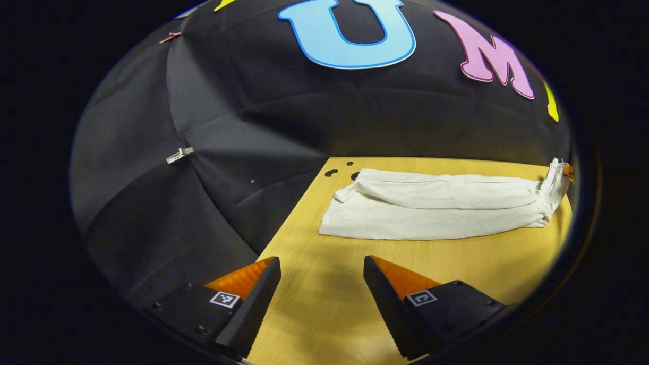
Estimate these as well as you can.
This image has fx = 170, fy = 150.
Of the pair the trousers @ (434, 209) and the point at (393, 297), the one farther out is the trousers @ (434, 209).
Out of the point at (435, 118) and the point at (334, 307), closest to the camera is the point at (334, 307).
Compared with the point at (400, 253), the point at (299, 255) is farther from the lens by 4.2 centimeters.
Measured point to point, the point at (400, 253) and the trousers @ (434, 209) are 14.6 centimeters apart.
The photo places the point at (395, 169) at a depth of 50.5 centimeters.
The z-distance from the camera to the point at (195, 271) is 46.8 centimeters.
